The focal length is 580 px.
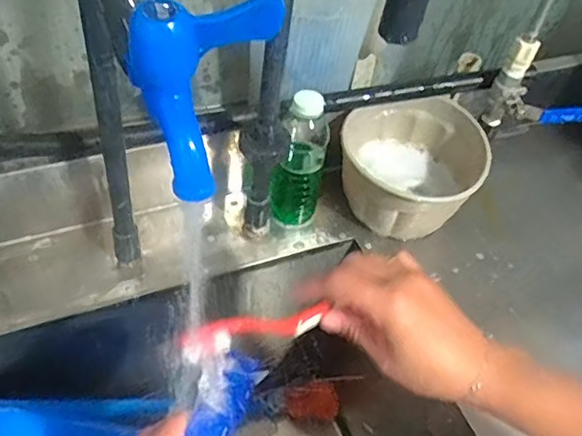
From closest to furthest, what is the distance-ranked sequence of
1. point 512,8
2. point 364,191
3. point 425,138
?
1. point 364,191
2. point 425,138
3. point 512,8

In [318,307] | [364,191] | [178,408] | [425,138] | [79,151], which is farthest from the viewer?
[425,138]

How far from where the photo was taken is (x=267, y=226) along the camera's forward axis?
0.70 metres

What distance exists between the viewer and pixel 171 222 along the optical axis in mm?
673

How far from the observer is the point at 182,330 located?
647 mm

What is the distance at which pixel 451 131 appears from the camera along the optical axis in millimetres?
719

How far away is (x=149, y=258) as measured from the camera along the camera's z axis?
65.4 centimetres

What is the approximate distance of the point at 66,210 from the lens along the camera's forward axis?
2.123 feet

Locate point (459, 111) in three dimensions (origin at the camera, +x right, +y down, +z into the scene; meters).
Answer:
(0.203, -0.129, 0.700)

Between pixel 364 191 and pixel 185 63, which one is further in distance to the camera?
pixel 364 191

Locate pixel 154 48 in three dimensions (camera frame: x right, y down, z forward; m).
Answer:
(-0.058, -0.072, 0.246)

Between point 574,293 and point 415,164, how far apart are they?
0.24m

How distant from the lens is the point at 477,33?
83.6 centimetres

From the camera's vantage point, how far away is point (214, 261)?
0.66 m

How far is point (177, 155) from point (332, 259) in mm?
452

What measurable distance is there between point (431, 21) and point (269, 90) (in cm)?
37.6

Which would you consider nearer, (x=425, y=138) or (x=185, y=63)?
(x=185, y=63)

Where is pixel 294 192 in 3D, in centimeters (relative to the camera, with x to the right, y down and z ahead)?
(0.4, -2.9, 66.3)

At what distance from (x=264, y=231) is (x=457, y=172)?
0.843 feet

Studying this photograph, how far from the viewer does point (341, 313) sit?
40.5 centimetres

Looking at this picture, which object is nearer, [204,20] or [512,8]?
[204,20]

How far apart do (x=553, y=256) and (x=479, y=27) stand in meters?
0.35

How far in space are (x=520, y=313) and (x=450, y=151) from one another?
0.22 metres
